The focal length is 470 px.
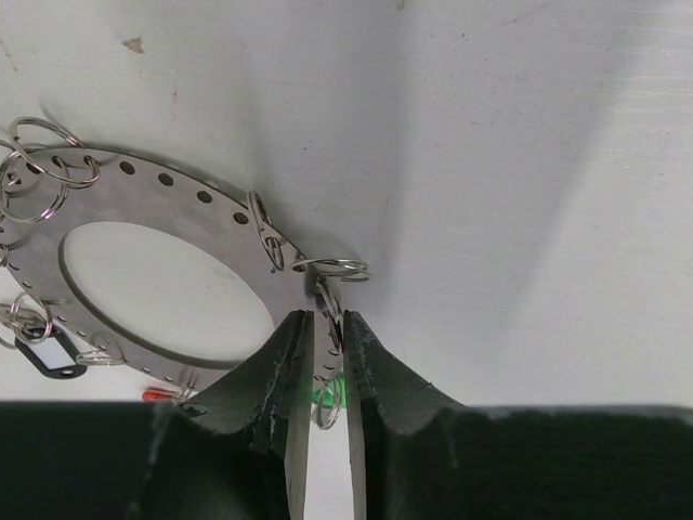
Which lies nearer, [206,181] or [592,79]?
[592,79]

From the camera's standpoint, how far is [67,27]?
103mm

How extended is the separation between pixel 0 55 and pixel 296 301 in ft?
0.341

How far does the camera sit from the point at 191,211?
137 millimetres

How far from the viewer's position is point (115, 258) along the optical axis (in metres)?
0.167

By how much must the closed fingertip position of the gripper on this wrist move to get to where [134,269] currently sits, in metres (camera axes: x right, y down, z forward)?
(-0.072, -0.016, 0.021)

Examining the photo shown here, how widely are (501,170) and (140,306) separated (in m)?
0.149

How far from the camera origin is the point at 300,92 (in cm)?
10.4

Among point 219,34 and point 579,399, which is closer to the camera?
point 219,34

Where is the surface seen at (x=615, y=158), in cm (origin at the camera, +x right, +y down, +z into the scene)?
(5.8, -2.2, 10.2)

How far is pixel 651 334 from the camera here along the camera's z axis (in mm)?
141

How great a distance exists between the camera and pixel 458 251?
0.132 meters

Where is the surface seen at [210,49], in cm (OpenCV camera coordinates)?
(-2.9, -4.5, 10.1)

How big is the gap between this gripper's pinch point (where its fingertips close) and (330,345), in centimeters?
2.5

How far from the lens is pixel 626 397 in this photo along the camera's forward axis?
16.8 centimetres

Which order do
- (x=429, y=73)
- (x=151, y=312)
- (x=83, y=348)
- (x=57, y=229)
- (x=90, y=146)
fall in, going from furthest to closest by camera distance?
(x=83, y=348), (x=151, y=312), (x=57, y=229), (x=90, y=146), (x=429, y=73)

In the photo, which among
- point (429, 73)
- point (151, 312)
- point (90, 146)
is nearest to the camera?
point (429, 73)

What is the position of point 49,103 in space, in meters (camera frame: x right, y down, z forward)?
(-0.078, -0.041, 0.120)

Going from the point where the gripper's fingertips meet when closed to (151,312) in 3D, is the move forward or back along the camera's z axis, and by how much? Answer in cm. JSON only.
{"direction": "forward", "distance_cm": 4.2}

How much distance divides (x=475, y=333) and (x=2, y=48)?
6.10 inches

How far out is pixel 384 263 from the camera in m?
0.142

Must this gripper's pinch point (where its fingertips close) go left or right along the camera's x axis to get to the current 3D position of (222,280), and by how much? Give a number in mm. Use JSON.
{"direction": "left", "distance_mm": 37}

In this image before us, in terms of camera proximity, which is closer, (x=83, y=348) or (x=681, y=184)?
(x=681, y=184)

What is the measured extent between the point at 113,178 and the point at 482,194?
102 mm

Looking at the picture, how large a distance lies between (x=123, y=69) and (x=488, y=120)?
0.084 m

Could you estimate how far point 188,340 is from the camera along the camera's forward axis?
203 mm

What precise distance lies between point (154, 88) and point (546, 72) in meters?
0.087
